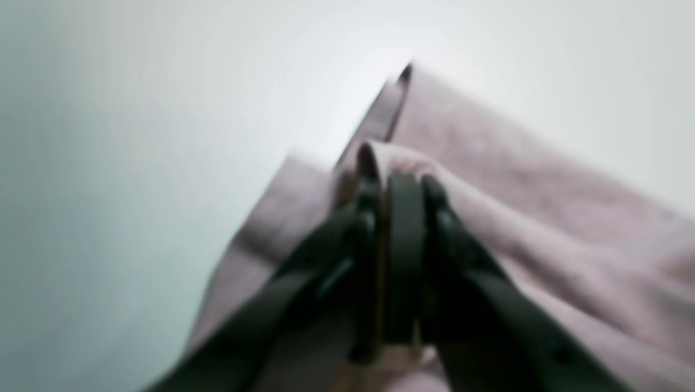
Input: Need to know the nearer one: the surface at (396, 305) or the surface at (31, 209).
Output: The surface at (396, 305).
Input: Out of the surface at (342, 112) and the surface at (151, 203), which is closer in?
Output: The surface at (151, 203).
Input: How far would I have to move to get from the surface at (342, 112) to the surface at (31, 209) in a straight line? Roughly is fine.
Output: Around 0.10m.
